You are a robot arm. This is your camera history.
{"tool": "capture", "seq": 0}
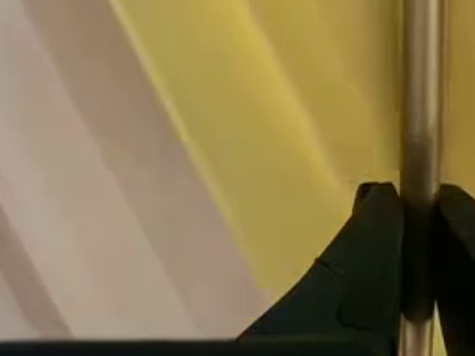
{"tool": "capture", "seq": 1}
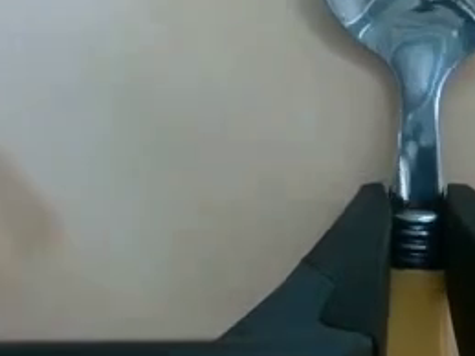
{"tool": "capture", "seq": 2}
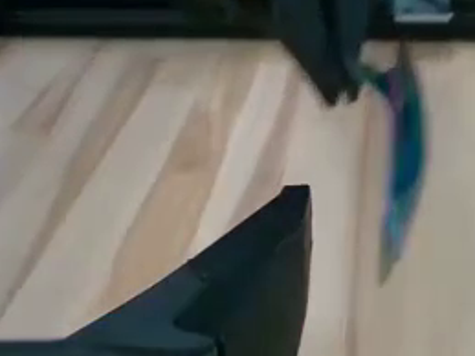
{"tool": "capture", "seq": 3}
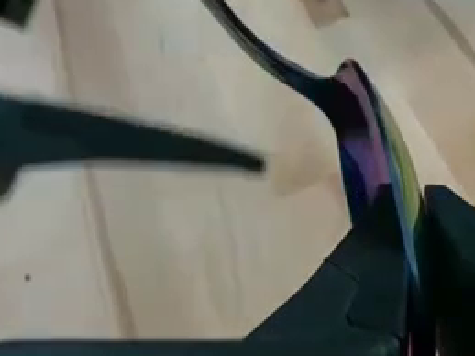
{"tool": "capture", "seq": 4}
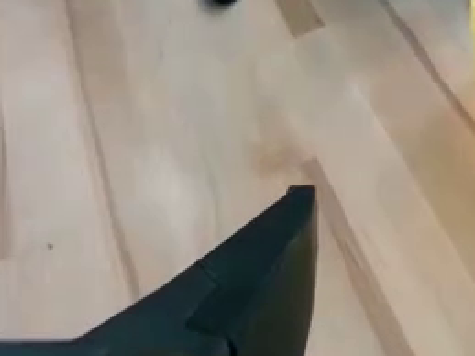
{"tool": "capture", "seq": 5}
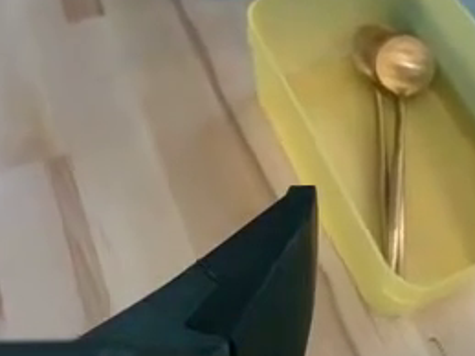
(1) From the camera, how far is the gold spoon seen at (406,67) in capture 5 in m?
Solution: The depth of the gold spoon seen at (406,67) in capture 5 is 0.360 metres.
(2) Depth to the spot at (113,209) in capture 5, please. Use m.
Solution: The spot at (113,209) in capture 5 is at a depth of 0.337 metres.
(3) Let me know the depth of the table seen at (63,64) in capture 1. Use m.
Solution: The table seen at (63,64) in capture 1 lies at roughly 0.105 metres from the camera.
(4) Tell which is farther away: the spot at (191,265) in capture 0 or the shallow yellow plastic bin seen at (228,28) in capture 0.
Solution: Of the spot at (191,265) in capture 0 and the shallow yellow plastic bin seen at (228,28) in capture 0, the more remote from the camera is the spot at (191,265) in capture 0.
